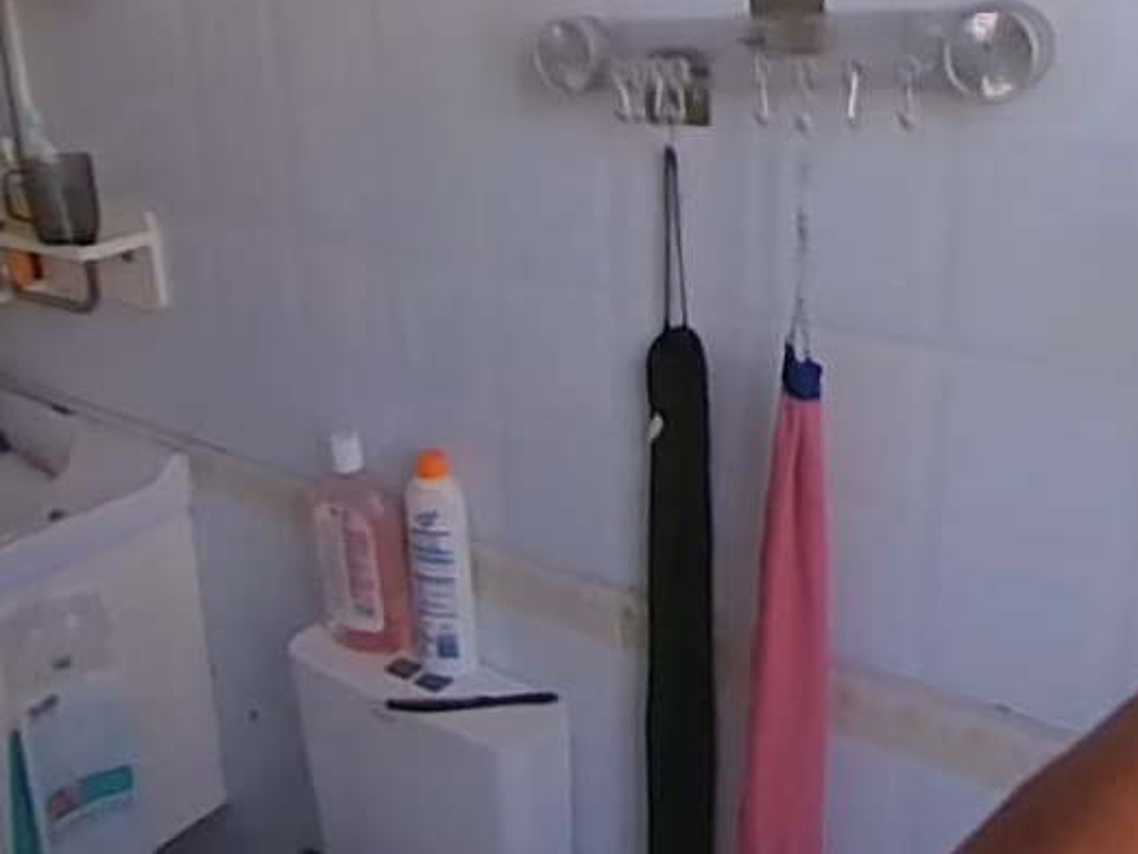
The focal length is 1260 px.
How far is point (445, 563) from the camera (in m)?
1.31
